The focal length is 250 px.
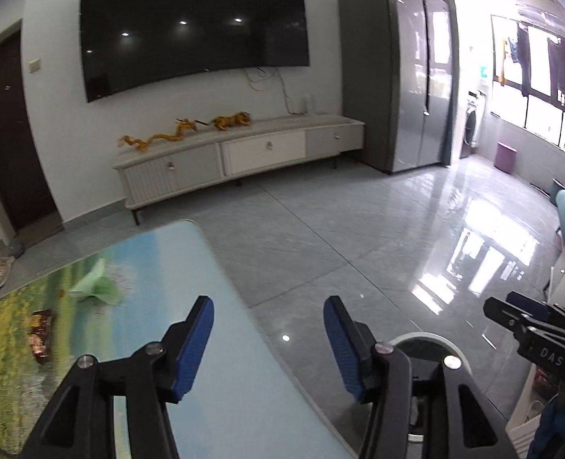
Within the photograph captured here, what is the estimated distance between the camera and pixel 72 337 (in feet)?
0.781

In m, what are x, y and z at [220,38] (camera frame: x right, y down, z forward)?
(-0.382, -1.252, 1.206)

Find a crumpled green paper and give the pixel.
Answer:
[96,286]

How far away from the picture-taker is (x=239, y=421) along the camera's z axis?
0.603 ft

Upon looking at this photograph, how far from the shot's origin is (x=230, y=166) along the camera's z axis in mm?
1498

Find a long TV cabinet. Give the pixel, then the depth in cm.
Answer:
(241, 154), 149.4 cm

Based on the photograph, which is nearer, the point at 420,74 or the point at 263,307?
the point at 263,307

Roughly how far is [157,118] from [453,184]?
2.399m

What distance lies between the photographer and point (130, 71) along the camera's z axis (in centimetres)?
104.2

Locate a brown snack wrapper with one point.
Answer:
(42,334)

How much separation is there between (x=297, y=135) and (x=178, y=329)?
1.680 meters

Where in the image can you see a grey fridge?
(400, 86)

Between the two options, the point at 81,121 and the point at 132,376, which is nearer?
the point at 132,376

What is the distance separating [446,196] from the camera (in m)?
1.600

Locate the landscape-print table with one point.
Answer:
(200, 371)

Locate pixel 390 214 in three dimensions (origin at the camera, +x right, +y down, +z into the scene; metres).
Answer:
(0.651, -0.095, 1.377)

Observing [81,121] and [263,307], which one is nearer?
[263,307]

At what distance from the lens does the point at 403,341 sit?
1.462ft

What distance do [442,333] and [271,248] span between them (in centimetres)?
83.3

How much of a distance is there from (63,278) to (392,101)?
6.629ft

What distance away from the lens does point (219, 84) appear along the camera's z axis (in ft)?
4.682

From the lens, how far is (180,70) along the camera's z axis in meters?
1.211
